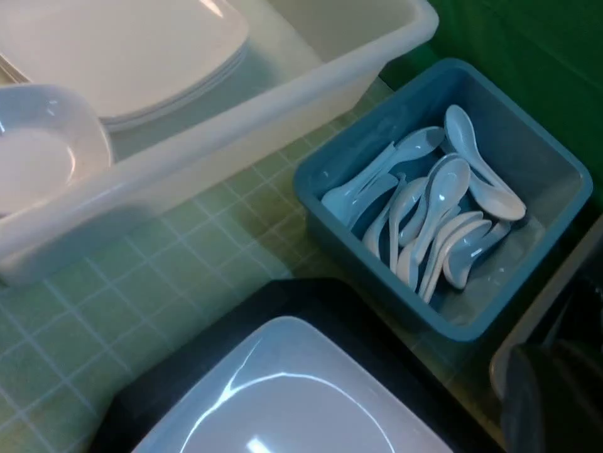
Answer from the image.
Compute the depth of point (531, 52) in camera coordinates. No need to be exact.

About 603 mm.

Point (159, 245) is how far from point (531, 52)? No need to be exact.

About 437 mm.

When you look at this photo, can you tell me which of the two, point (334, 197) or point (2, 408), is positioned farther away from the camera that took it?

Point (334, 197).

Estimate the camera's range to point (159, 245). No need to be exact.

About 560 mm.

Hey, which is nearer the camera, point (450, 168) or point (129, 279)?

Point (129, 279).

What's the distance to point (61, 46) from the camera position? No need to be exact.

About 619 mm.

